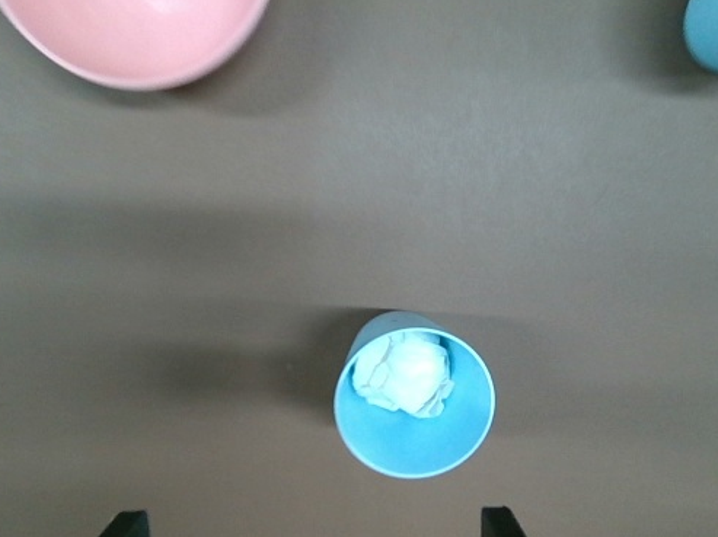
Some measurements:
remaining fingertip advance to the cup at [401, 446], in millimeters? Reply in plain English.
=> In the gripper's forward direction, the gap from the tips to the cup at [401, 446] measures 135 millimeters.
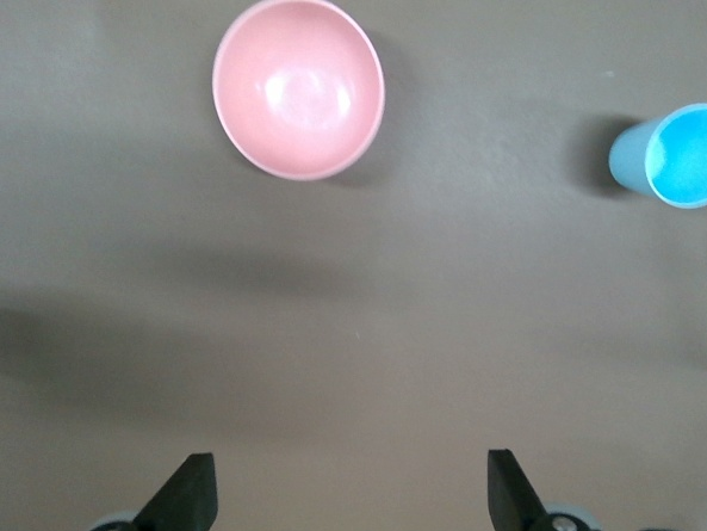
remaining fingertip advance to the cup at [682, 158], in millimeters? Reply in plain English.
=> In the gripper's forward direction, the gap from the tips to the cup at [682, 158] measures 255 millimeters.
